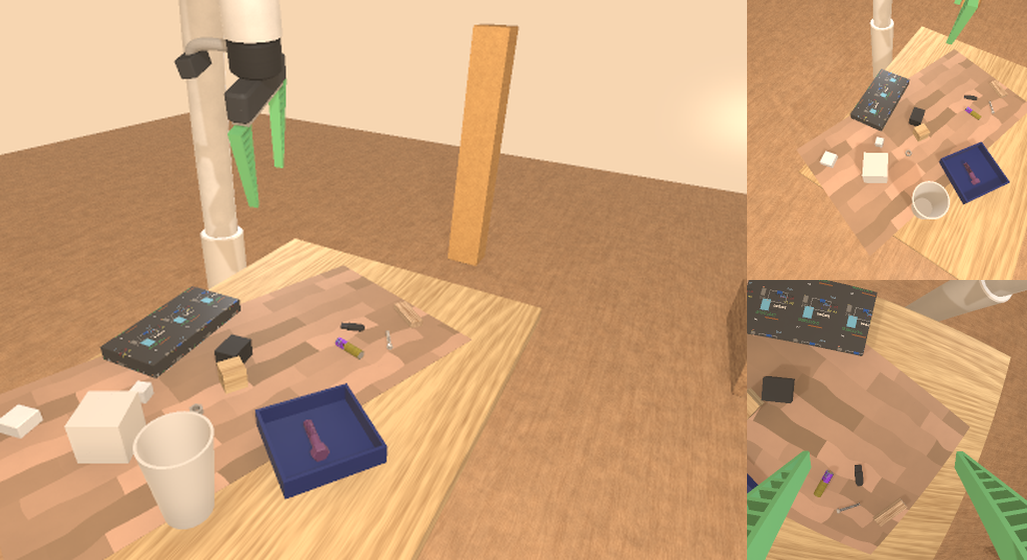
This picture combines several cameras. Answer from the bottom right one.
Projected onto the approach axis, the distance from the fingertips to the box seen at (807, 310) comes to 206 mm.
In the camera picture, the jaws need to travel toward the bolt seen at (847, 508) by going down.
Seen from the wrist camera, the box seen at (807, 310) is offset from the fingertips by 110 mm to the left.
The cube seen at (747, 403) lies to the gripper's left.
